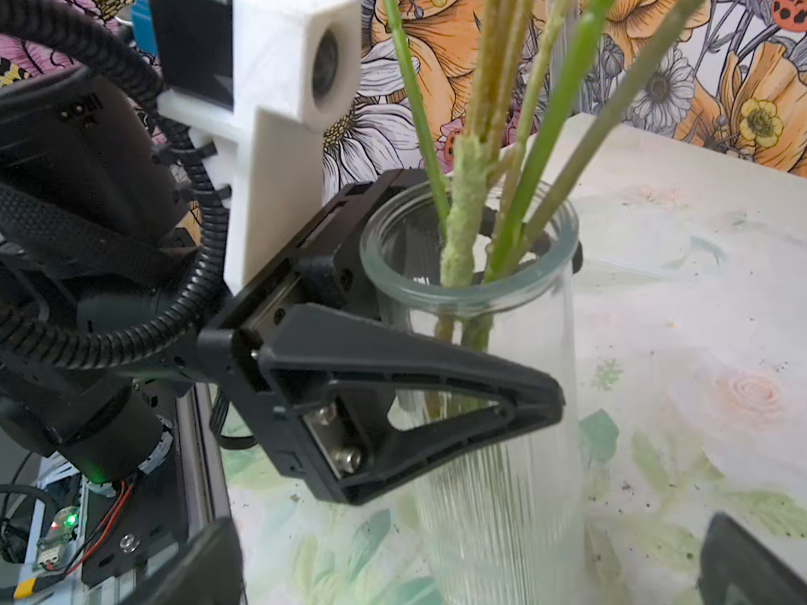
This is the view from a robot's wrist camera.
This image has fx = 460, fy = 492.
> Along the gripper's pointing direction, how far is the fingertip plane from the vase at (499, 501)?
2.5 inches
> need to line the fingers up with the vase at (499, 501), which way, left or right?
right
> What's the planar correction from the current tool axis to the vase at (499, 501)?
0.5 inches to the right / 2.6 inches down
